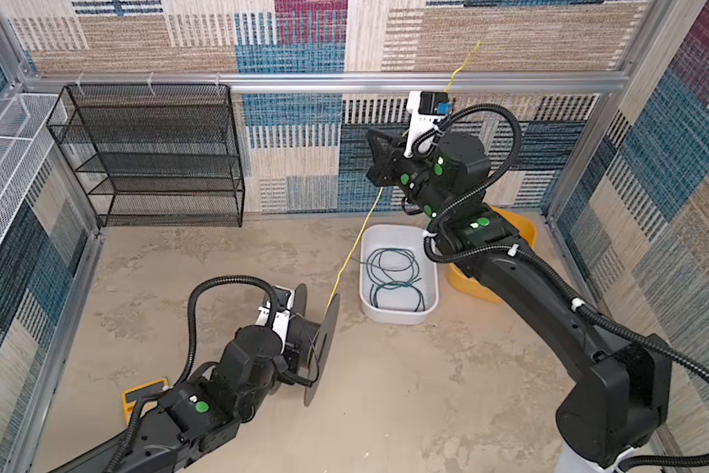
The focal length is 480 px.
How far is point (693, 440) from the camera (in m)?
0.838
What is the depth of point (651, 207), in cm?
93.2
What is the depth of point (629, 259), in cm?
100.0
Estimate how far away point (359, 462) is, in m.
0.839
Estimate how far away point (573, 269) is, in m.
1.185
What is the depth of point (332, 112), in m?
1.066
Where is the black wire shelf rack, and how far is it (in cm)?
(144, 155), 112.3 cm
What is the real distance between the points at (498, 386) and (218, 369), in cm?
61.5
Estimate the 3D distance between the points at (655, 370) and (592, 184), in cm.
77.8
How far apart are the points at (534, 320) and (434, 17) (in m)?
0.632
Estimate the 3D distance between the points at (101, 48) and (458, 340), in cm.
91.8
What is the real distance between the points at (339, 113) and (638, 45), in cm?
59.3
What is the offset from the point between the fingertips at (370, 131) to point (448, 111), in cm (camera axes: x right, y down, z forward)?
8.9, 0.6, -12.3
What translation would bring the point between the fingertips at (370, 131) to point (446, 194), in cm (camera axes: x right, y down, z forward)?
8.0, 12.1, -14.4
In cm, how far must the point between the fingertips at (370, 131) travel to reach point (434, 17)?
31.4
